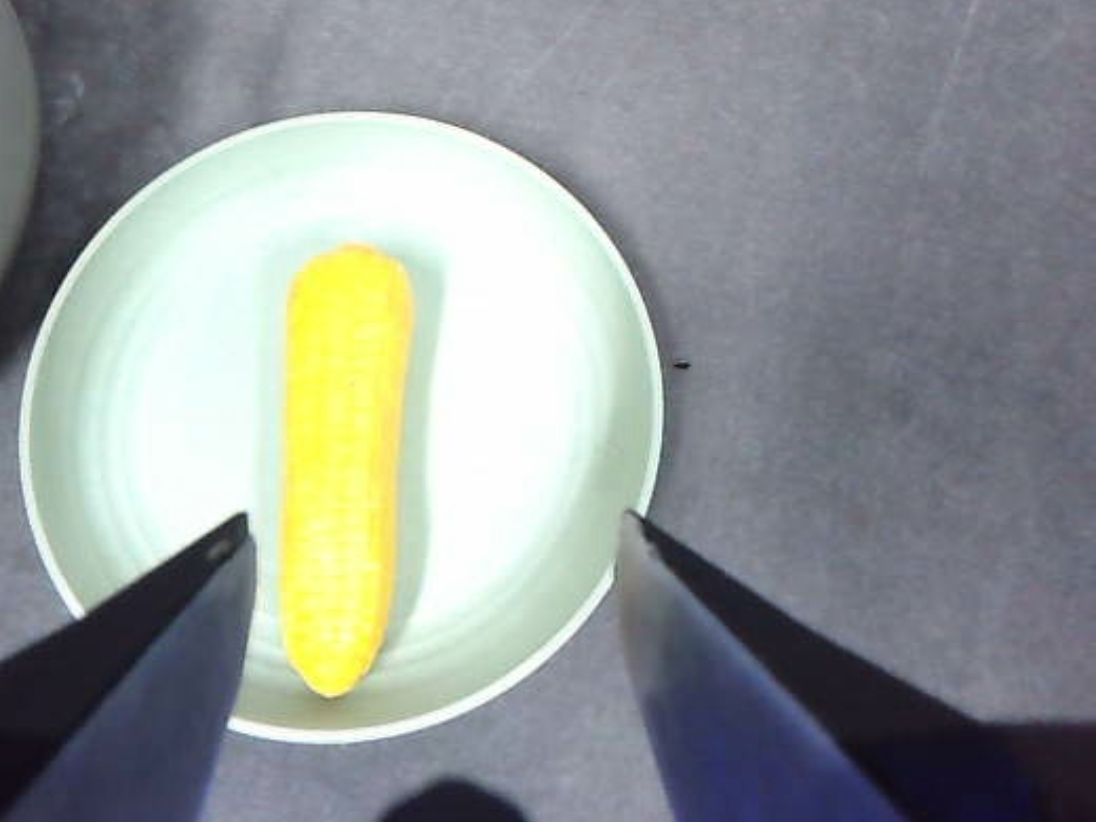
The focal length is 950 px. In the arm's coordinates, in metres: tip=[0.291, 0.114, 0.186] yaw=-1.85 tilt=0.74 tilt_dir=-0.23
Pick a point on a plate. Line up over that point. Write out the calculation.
Plate: pixel (148, 249)
Going straight down, the gripper lands at: (456, 636)
Gap right in the image: about -0.104 m
Gap up in the image: about 0.123 m
Image right, in the arm's axes = (cos(yaw), sin(yaw)) = (cos(-1.85), sin(-1.85)) = (-0.276, -0.961)
Image up, in the arm's axes = (-sin(yaw), cos(yaw)) = (0.961, -0.276)
Move = gap right * image right + gap up * image up = -0.104 * (-0.276, -0.961) + 0.123 * (0.961, -0.276) = (0.147, 0.066) m
Goal = tip + move = (0.291, 0.114) + (0.147, 0.066) = (0.438, 0.180) m
Distance to move = sqrt(0.147^2 + 0.066^2) = 0.161 m
Lined up already (within 0.02 m)? 0.161 >= 0.02, so no
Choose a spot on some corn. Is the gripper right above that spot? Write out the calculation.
Corn: pixel (342, 464)
Going straight down, the gripper lands at: (456, 636)
Gap right in the image: about -0.033 m
Gap up in the image: about 0.045 m
Image right, in the arm's axes = (cos(yaw), sin(yaw)) = (cos(-1.85), sin(-1.85)) = (-0.276, -0.961)
Image up, in the arm's axes = (-sin(yaw), cos(yaw)) = (0.961, -0.276)
Move = gap right * image right + gap up * image up = -0.033 * (-0.276, -0.961) + 0.045 * (0.961, -0.276) = (0.052, 0.019) m
Goal = tip + move = (0.291, 0.114) + (0.052, 0.019) = (0.343, 0.133) m
Distance to move = sqrt(0.052^2 + 0.019^2) = 0.055 m
Lined up (within 0.02 m)? 0.055 >= 0.02, so no
